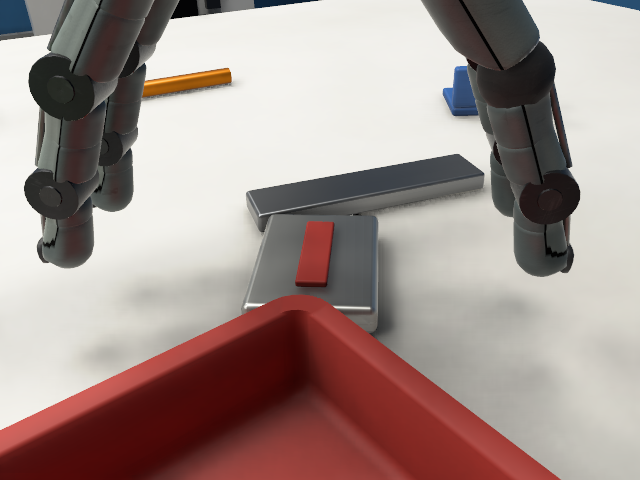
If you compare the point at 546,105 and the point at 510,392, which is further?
the point at 510,392

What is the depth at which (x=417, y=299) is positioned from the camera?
23.9cm

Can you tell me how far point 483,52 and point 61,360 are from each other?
0.565 feet

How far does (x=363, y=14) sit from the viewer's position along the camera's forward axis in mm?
681

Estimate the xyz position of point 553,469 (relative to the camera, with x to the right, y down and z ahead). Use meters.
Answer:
(0.066, 0.065, 0.171)

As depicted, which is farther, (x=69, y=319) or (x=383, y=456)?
(x=69, y=319)

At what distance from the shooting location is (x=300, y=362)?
191 mm

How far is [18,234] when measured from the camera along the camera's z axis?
29.1 cm

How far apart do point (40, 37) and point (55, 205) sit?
1.787ft

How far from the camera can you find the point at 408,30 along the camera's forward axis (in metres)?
0.612

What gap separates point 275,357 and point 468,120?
0.267m

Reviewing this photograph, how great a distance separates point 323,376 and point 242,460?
34 mm

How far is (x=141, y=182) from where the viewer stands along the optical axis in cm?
33.5

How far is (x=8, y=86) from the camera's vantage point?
1.618ft

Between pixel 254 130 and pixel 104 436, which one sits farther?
pixel 254 130

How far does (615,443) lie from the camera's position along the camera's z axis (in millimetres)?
178

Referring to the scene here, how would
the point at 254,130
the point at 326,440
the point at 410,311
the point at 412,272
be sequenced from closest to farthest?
the point at 326,440 → the point at 410,311 → the point at 412,272 → the point at 254,130

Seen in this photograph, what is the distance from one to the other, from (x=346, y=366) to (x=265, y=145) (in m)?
0.227

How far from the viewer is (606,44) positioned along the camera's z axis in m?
0.545

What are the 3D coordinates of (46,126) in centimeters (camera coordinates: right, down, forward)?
(-7.6, -3.1, 16.8)

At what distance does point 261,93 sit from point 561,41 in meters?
0.293

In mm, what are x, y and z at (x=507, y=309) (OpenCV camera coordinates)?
(72, 27, 232)

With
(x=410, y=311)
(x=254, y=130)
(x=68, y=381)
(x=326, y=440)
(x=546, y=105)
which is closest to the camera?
(x=546, y=105)
